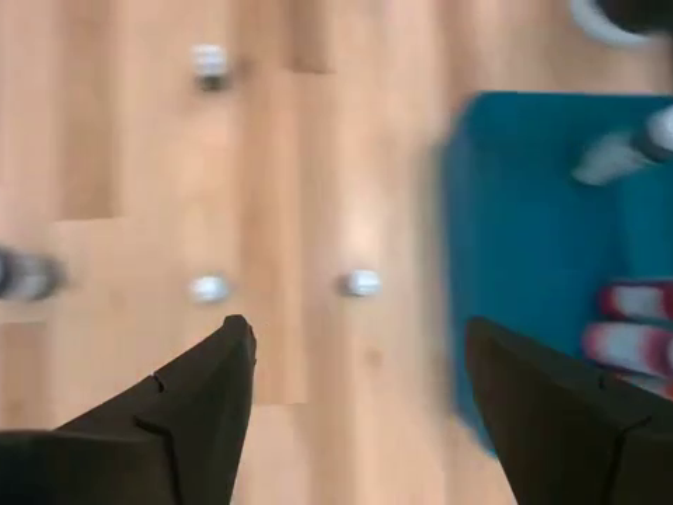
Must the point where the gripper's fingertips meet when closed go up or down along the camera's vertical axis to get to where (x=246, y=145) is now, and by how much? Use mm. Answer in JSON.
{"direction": "up", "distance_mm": 104}

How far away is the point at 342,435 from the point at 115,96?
31.7cm

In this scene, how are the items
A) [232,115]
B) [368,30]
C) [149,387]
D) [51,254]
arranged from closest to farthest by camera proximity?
[149,387] → [51,254] → [232,115] → [368,30]

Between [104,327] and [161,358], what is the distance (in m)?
0.048

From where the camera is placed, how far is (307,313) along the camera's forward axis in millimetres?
356

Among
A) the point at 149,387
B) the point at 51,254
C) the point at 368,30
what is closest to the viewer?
the point at 149,387

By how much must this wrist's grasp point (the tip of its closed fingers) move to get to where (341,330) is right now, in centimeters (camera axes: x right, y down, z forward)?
(-0.2, 4.2, 25.0)

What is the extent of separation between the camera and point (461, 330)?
0.354 metres

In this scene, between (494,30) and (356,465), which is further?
(494,30)

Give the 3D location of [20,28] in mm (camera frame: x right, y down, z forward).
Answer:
(-245, -173, 341)

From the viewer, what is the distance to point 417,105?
0.392m

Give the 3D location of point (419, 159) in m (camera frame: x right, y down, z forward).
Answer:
(0.069, -0.078, 0.387)

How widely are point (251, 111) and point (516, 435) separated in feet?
1.093

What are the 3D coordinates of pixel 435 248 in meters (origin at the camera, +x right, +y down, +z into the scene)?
(0.081, -0.003, 0.381)

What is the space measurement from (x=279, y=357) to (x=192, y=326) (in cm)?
7.0

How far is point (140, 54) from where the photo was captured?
356mm

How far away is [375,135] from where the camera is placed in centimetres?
38.2

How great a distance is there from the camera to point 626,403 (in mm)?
67

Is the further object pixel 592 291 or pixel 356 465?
pixel 592 291

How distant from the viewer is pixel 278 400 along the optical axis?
34.5 centimetres

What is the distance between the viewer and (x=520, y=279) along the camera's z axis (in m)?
0.391

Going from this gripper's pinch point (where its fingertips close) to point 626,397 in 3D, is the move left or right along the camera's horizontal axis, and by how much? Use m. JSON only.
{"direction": "right", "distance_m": 0.037}

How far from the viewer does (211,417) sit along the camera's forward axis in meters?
0.074

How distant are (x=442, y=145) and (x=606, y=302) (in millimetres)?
189

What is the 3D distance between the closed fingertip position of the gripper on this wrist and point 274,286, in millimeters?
250

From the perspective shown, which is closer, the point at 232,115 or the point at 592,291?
the point at 232,115

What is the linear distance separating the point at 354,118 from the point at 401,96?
0.155 ft
